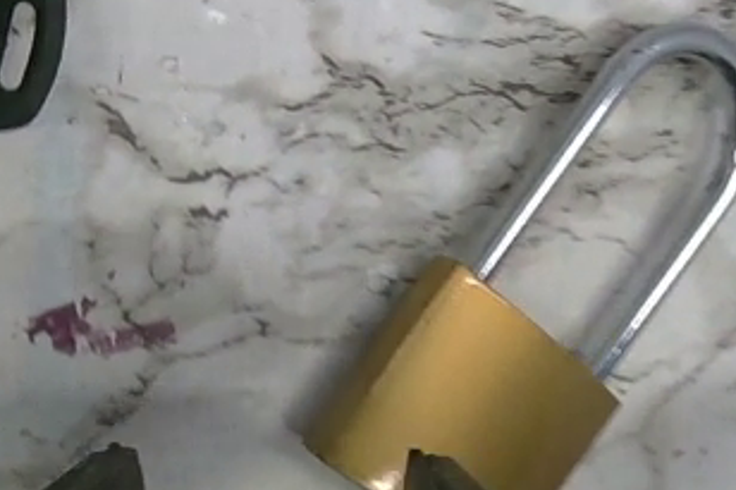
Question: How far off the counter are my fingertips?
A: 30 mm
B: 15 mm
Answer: A

